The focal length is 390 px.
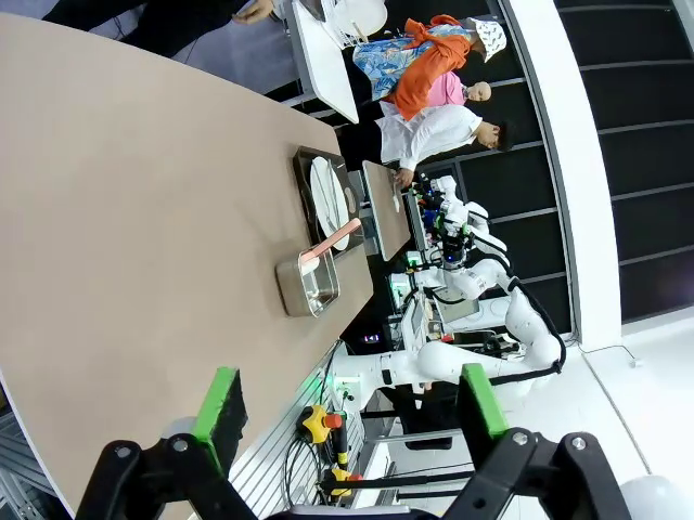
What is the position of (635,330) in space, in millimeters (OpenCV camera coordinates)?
(3786, 845, 4101)

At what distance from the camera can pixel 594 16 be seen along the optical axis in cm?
346.2

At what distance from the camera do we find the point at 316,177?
97.6cm

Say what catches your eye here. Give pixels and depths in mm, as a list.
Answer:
- tray (306, 174): 961 mm

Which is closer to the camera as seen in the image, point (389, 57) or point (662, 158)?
point (389, 57)

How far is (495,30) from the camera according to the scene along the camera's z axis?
181.7 cm

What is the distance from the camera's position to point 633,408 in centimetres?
293.9

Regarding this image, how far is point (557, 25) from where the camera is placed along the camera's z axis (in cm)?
365.0

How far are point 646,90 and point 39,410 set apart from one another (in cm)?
559.0

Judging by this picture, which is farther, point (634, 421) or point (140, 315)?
point (634, 421)

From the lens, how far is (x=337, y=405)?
1195 millimetres

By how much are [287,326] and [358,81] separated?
5.716 ft

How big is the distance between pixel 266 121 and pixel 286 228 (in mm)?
236

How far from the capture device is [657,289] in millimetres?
3939

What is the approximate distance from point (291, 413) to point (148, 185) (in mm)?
697

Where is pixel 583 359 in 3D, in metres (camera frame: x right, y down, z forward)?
(2.905, 1.133, 4.098)

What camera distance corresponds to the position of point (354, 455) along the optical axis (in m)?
1.273
